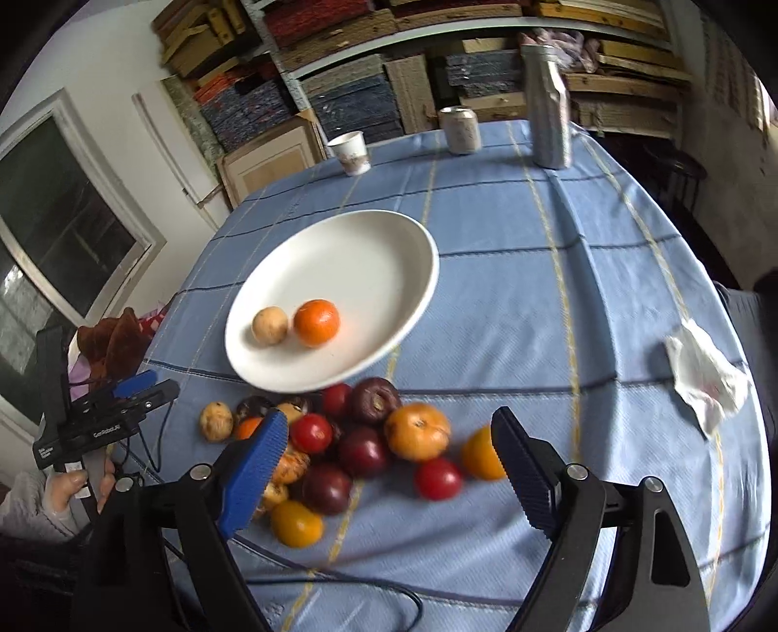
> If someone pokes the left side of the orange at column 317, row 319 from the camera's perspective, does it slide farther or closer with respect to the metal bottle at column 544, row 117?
closer
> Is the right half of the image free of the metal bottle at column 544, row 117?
no
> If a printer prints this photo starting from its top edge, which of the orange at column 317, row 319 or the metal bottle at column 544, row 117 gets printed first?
the metal bottle
